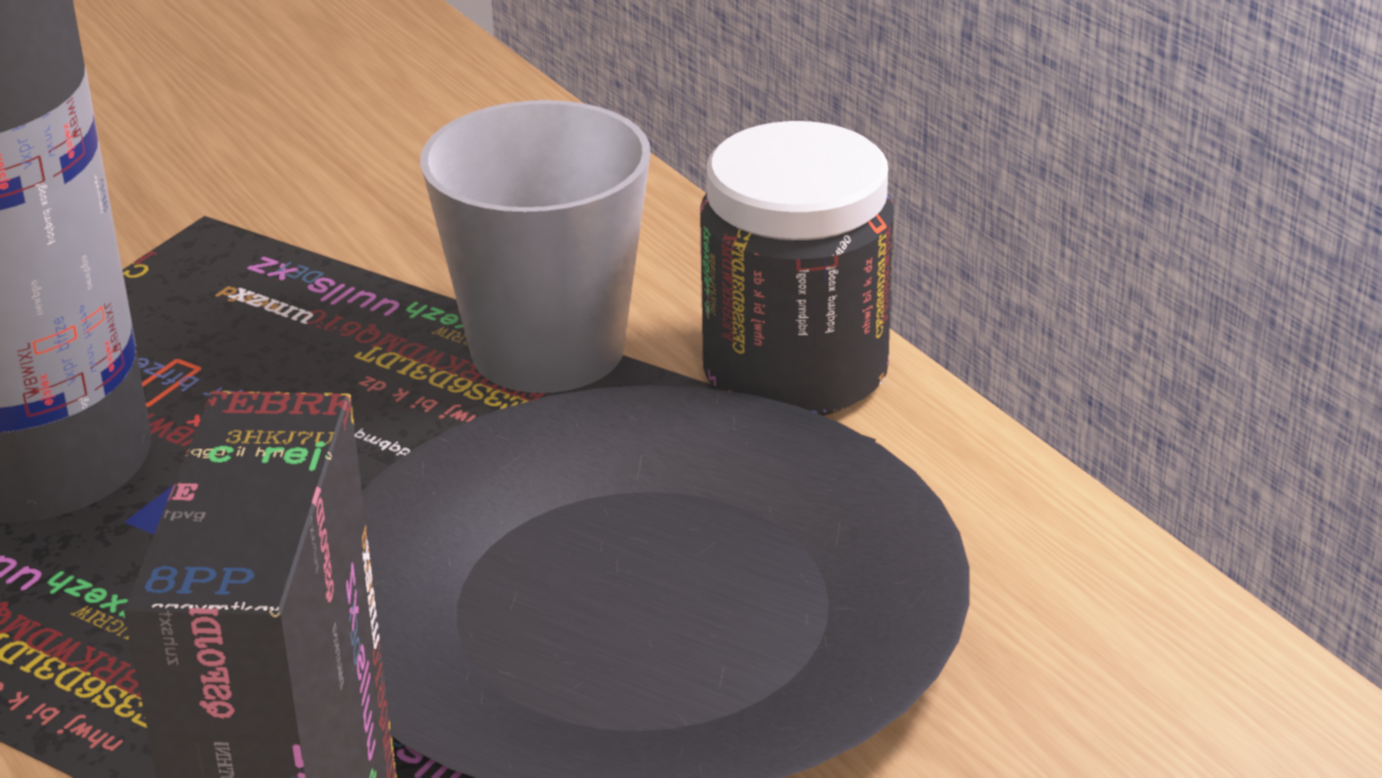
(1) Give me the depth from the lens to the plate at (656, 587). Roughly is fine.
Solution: 813 millimeters
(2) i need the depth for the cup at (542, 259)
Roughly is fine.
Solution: 874 millimeters
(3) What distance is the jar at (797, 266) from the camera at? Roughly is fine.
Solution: 856 millimeters
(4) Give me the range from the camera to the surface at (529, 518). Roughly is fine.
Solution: 846 millimeters
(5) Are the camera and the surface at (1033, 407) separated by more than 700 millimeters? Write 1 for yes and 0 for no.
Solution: 1
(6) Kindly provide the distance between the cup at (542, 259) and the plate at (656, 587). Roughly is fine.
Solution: 138 millimeters
